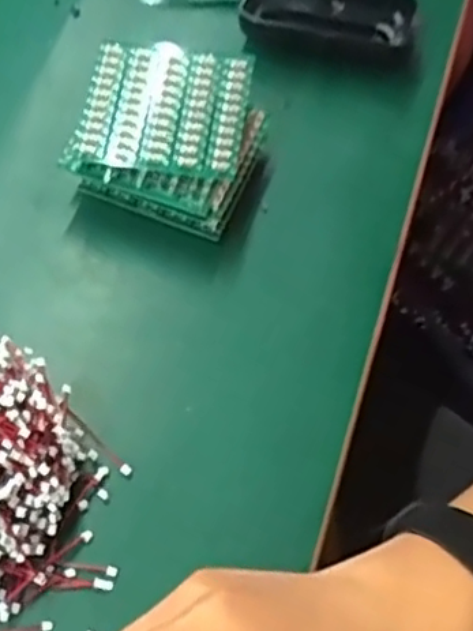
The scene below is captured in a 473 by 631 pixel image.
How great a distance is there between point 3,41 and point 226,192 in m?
0.232

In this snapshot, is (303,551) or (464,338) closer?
(303,551)

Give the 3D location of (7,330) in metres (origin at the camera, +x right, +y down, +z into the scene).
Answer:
(-0.128, 0.008, 0.440)

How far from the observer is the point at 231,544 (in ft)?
1.279

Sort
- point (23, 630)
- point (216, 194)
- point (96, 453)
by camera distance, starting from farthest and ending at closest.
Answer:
point (216, 194)
point (96, 453)
point (23, 630)

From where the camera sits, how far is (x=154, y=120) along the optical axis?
1.480 feet

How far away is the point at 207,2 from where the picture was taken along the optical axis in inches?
22.44

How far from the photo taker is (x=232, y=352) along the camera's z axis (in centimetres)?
44.6

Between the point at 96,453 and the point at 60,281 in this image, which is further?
the point at 60,281

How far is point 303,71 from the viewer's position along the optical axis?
1.794 feet

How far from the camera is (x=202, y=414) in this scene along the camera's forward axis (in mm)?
421

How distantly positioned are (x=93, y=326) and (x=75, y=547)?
12.4cm

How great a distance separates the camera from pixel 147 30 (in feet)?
1.830

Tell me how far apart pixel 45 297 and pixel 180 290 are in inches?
3.02

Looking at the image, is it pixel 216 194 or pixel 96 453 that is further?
pixel 216 194

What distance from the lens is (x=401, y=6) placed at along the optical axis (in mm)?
556

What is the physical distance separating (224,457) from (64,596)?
4.26 inches

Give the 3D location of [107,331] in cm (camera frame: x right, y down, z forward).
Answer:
(-7.1, 0.9, 43.4)

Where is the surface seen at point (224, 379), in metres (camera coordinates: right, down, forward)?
(-0.007, 0.035, 0.435)

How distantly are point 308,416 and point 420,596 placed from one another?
16.2 cm

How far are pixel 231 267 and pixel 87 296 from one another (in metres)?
0.086

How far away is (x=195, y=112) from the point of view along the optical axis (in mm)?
453

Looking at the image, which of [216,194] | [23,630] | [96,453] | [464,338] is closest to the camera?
[23,630]
